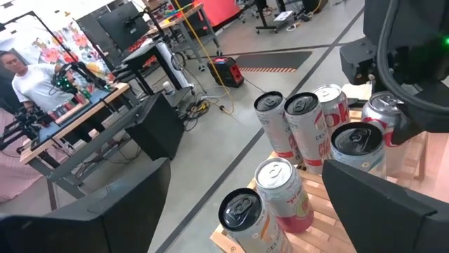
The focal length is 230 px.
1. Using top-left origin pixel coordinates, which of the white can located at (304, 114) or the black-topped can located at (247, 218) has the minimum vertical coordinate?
the white can
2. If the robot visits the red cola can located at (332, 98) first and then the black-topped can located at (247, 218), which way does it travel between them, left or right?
left
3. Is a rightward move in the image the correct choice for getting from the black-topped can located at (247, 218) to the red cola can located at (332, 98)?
yes
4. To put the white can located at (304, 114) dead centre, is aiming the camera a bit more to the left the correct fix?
no
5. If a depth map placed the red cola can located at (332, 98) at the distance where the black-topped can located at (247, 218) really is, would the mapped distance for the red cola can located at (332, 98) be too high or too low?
too low
